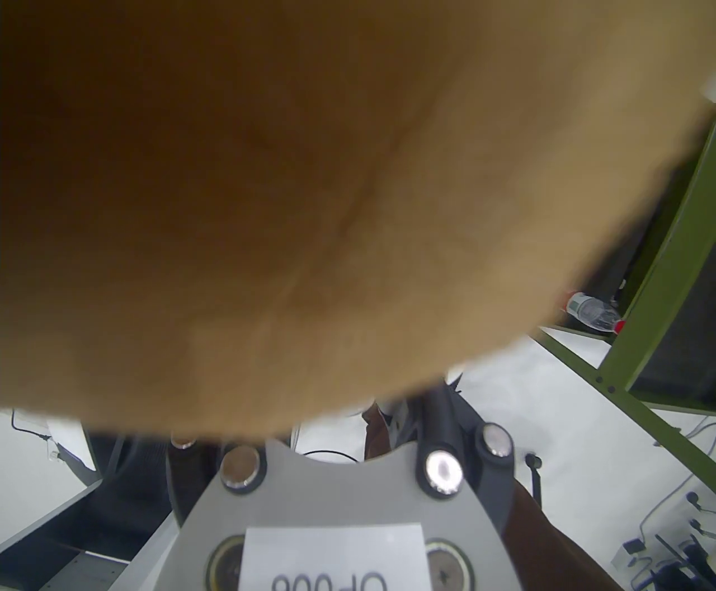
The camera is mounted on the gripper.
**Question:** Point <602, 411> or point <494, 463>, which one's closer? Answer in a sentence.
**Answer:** Point <494, 463> is in front.

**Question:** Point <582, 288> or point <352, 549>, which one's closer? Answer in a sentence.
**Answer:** Point <352, 549> is in front.

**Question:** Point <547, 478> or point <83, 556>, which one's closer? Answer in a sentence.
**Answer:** Point <83, 556> is in front.

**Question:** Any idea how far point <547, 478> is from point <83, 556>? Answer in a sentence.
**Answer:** The distance is about 162.3 cm.

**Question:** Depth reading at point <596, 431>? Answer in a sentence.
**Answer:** The camera is 107.2 cm from point <596, 431>.

